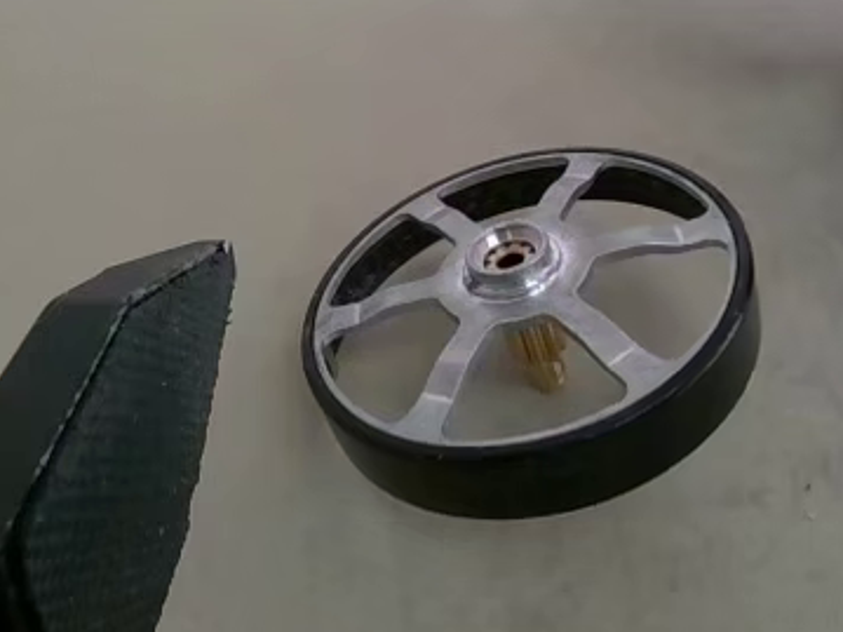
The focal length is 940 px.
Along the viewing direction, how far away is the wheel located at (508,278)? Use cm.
approximately 16.7 centimetres
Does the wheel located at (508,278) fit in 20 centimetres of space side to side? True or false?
true
